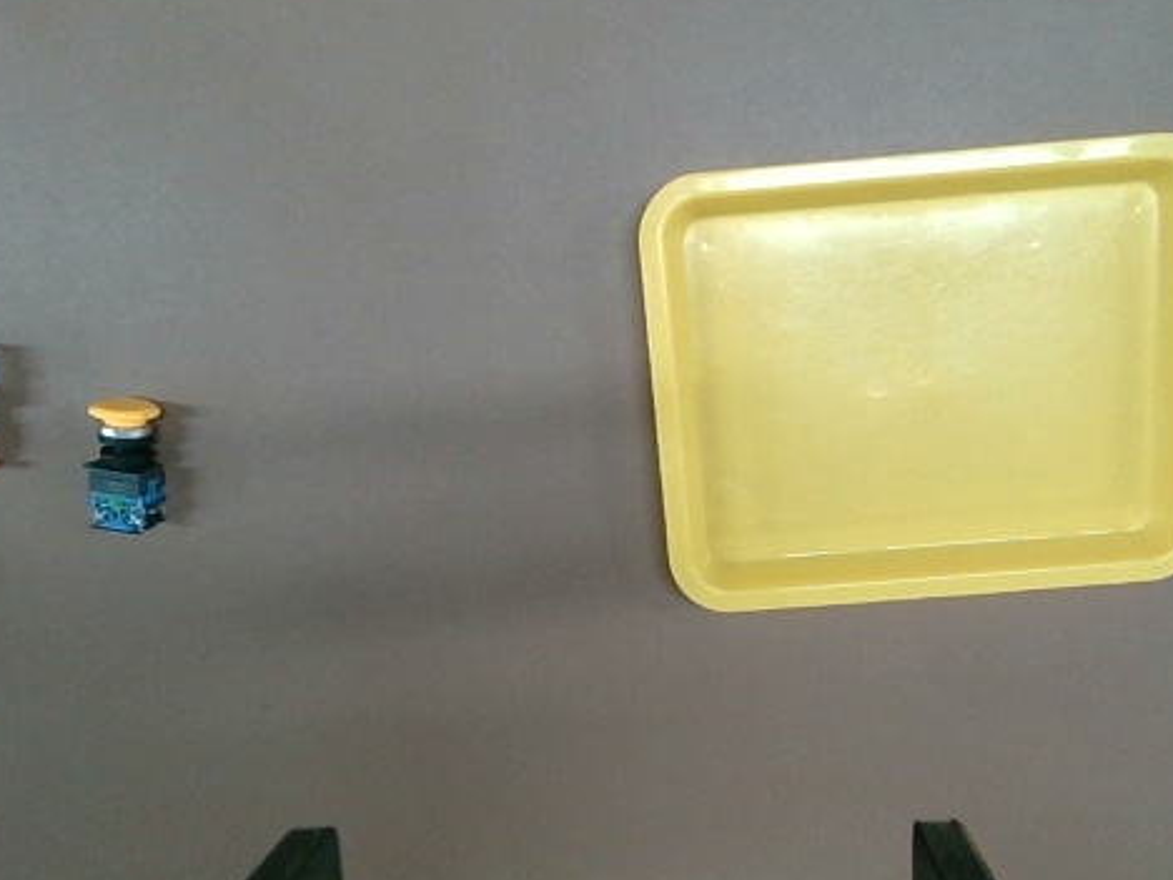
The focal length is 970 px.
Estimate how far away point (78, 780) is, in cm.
67.3
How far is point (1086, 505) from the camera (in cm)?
61.2
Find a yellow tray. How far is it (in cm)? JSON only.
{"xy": [938, 372], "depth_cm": 59.4}
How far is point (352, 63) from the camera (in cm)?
56.2
